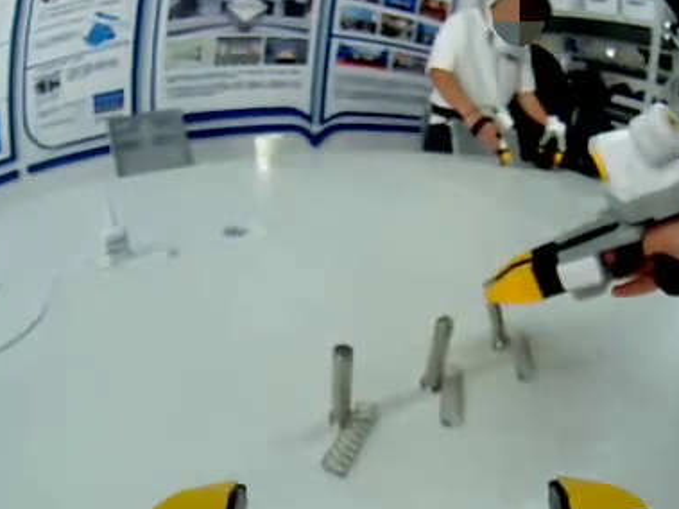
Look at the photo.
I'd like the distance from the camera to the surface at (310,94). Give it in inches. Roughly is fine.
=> 88 in
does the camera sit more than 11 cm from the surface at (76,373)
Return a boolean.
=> true
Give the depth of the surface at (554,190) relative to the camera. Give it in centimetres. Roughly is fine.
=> 101 cm
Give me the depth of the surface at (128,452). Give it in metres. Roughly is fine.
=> 0.19 m
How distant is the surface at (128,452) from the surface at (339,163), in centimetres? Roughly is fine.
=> 92 cm
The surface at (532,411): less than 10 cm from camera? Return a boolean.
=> false
